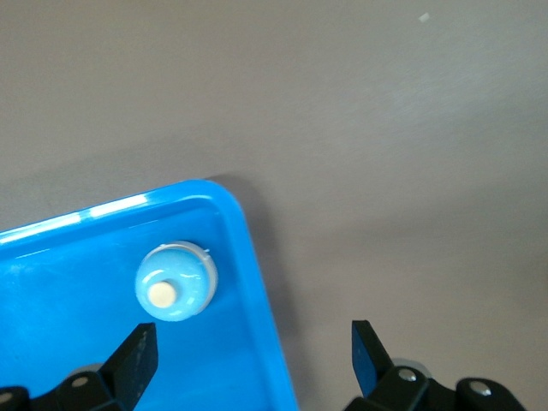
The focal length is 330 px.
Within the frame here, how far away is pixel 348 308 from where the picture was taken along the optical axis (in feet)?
0.93

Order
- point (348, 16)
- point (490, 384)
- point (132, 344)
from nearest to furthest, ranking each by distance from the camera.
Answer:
point (490, 384) → point (132, 344) → point (348, 16)

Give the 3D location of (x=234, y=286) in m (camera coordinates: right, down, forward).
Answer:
(-0.036, 0.068, 0.284)

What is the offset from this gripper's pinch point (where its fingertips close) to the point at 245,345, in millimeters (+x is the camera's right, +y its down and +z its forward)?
(-16, 61, 125)

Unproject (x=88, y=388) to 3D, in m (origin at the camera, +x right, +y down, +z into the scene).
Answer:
(-0.057, 0.055, 0.100)

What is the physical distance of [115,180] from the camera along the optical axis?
28.2 cm

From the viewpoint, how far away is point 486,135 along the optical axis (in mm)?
264

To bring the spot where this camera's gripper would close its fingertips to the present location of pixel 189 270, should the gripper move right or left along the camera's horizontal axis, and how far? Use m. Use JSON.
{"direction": "left", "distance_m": 0.056}

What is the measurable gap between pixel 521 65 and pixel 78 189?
377 mm

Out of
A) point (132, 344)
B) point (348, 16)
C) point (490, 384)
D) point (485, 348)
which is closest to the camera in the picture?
point (490, 384)

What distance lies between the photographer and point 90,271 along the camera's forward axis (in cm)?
28.7

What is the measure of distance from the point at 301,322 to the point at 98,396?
21.1 cm

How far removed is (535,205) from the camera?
0.27m

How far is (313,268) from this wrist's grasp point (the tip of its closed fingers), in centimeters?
12.6

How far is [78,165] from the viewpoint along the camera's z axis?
0.926ft

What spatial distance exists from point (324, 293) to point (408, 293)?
0.07m

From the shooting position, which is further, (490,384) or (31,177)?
(31,177)

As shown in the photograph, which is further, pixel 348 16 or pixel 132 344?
pixel 348 16

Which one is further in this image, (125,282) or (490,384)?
(125,282)

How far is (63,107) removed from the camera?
278mm

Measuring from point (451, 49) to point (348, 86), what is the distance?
8.5 cm

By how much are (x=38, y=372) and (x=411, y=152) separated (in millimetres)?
379

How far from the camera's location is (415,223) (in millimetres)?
274

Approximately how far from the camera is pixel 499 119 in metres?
0.26

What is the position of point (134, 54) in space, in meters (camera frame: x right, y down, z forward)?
(-0.117, -0.126, 0.271)

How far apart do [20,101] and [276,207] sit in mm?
235

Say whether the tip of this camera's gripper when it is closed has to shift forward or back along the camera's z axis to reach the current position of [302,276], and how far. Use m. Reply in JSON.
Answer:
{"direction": "forward", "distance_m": 0.119}
